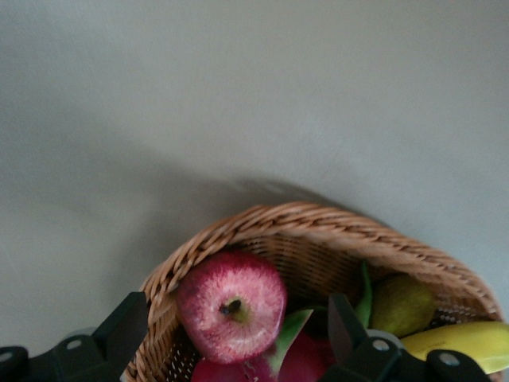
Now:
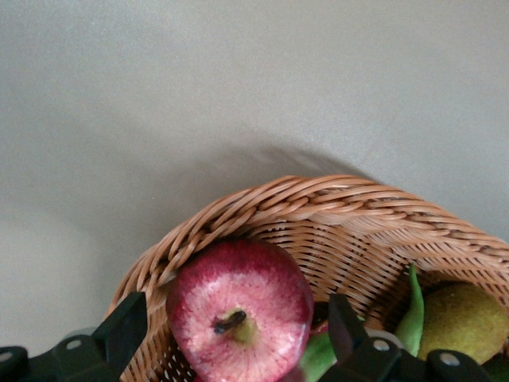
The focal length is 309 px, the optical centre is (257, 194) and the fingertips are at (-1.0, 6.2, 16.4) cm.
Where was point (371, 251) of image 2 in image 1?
[329, 254]
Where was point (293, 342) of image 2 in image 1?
[275, 320]
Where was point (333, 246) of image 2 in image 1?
[299, 252]
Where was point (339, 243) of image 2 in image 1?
[303, 250]
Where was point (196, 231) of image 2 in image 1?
[193, 250]
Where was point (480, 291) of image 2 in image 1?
[411, 279]
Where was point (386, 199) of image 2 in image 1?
[330, 217]
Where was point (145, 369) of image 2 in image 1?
[157, 361]
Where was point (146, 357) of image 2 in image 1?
[158, 351]
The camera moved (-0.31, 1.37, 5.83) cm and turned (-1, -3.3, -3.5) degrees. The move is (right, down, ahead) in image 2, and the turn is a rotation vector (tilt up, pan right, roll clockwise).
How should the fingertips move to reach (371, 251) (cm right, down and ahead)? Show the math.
In image 1: (329, 254)
Lens distortion: small
With the camera's turn undone = (329, 254) rotated by (1, 3.3, 3.5) degrees = (344, 254)
Disparity in x = 344 - 371 = -27 px
Pixels from centre = 344 - 257 = 87 px
Depth = (focal length * move right - pixels from centre * move ahead) / disparity = (309 * (-0.31) - 87 * 5.83) / (-27) = (-95.79 - 507.21) / (-27) = -603 / (-27) = 22.3 cm
Right of the camera = (x - centre x) * depth / focal length = (371 - 257) * 22.3 / 309 = 8.2 cm
Down from the camera = (y - centre y) * depth / focal length = (251 - 194) * 22.3 / 309 = 4.1 cm
Offset = (right, down, depth) - fingertips = (8.2, 4.1, 22.3) - (-1.0, 6.2, 16.4) = (9.2, -2.1, 5.9) cm
Is that point where the fingertips would close? no
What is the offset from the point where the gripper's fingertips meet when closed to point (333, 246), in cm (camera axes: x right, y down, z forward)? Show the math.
In image 1: (299, 252)
Lens distortion: small
With the camera's turn undone = (299, 252) rotated by (1, 3.3, 3.5) degrees = (314, 250)
Disparity in x = 314 - 333 = -19 px
Pixels from centre = 314 - 257 = 57 px
Depth = (focal length * move right - pixels from centre * move ahead) / disparity = (309 * (-0.31) - 57 * 5.83) / (-19) = (-95.79 - 332.31) / (-19) = -428.1 / (-19) = 22.5 cm
Right of the camera = (x - centre x) * depth / focal length = (333 - 257) * 22.5 / 309 = 5.5 cm
Down from the camera = (y - centre y) * depth / focal length = (246 - 194) * 22.5 / 309 = 3.8 cm
Offset = (right, down, depth) - fingertips = (5.5, 3.8, 22.5) - (-1.0, 6.2, 16.4) = (6.5, -2.4, 6.1) cm
Is that point where the fingertips would close? no
